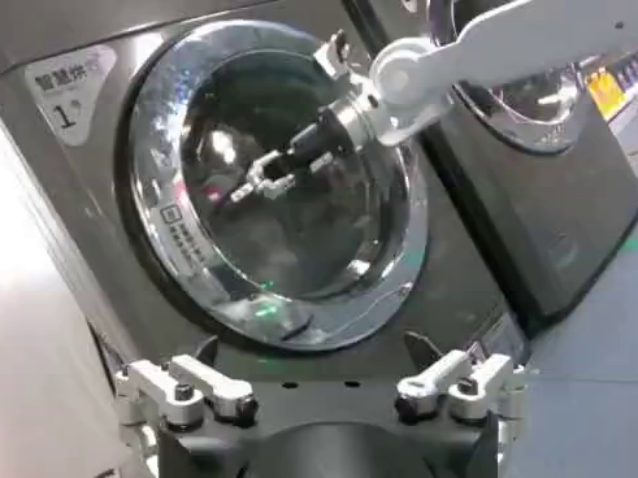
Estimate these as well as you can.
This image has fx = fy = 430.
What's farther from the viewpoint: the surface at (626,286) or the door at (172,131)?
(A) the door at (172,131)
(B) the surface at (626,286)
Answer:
(B)
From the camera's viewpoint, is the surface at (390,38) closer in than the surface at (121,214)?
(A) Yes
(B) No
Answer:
(B)
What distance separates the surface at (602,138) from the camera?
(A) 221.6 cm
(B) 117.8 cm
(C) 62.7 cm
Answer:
(B)
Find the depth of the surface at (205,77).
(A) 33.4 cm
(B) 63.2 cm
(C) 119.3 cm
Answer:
(B)
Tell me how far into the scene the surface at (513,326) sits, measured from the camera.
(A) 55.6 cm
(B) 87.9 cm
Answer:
(B)
